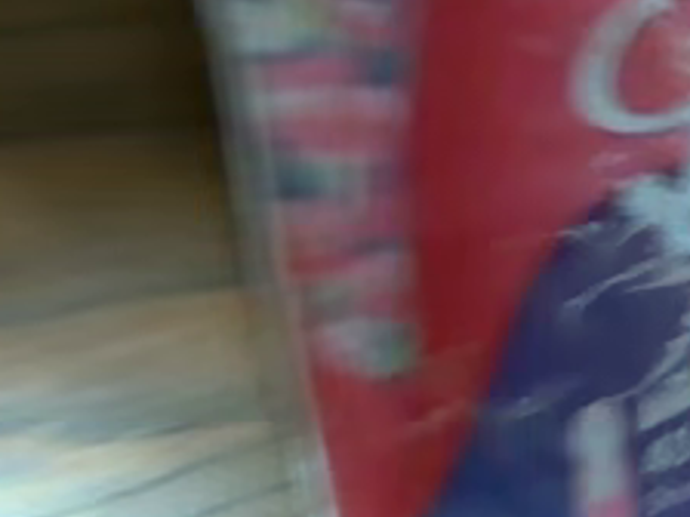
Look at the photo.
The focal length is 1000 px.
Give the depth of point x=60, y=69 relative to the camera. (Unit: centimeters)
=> 14.5 centimeters
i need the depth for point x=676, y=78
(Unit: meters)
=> 0.109 meters
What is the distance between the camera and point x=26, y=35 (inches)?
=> 5.7 inches
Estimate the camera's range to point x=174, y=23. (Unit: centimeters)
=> 15.0 centimeters
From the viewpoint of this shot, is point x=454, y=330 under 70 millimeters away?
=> Nope
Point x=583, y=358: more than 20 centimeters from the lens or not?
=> Nope
